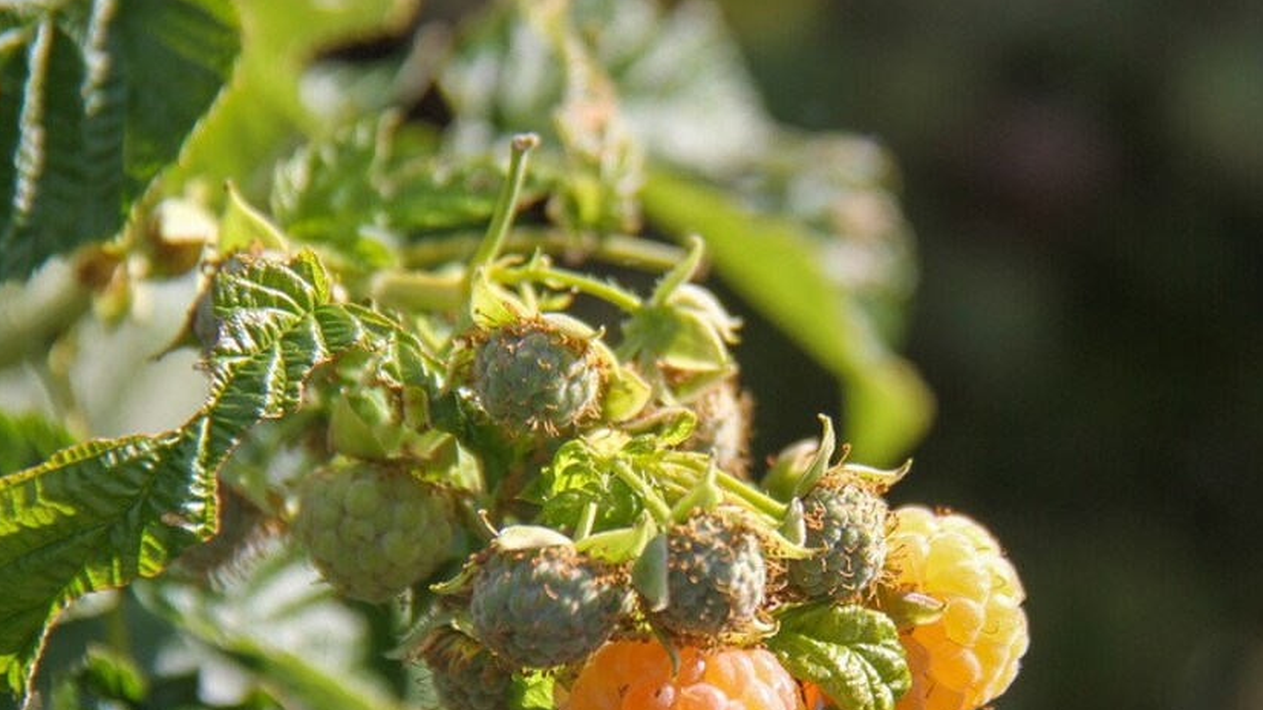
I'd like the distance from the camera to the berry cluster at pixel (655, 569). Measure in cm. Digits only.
20.8
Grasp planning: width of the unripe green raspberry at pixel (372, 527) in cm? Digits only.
1.2
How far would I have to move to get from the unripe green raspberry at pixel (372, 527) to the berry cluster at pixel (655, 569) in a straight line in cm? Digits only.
2.3
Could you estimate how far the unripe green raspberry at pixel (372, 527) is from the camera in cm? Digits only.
21.6
